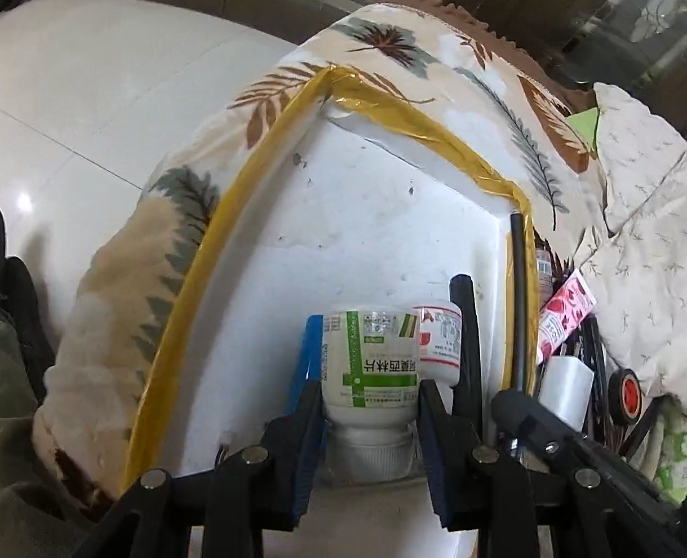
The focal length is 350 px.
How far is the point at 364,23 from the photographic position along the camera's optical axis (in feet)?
1.192

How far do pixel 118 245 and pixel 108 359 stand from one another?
0.067 metres

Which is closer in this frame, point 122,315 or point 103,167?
point 122,315

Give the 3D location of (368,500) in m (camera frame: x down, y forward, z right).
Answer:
(0.116, 0.155, 0.011)

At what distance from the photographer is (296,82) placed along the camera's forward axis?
0.263 m

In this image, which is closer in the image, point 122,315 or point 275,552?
point 275,552

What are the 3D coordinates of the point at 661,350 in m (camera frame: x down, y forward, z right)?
(0.077, 0.260, 0.359)

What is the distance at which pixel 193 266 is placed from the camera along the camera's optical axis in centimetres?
12.2

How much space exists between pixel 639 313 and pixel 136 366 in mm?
425

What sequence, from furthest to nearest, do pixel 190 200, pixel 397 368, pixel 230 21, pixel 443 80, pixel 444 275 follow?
pixel 230 21 > pixel 443 80 > pixel 444 275 > pixel 190 200 > pixel 397 368

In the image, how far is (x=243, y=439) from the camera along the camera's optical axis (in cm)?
14.7

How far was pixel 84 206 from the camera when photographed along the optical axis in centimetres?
59.0

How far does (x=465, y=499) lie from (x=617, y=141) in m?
0.612

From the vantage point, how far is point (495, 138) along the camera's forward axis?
325 mm

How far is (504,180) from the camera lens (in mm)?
239

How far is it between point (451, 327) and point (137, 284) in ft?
0.558

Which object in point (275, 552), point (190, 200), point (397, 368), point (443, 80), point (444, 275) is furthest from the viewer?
point (443, 80)

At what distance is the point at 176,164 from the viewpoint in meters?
0.206

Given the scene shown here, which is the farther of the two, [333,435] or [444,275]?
[444,275]

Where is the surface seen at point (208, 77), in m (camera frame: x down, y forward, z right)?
(-0.589, 0.832, -0.404)

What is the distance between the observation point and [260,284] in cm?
17.8

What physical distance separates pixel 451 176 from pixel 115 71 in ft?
3.579

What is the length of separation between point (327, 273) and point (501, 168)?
0.227m
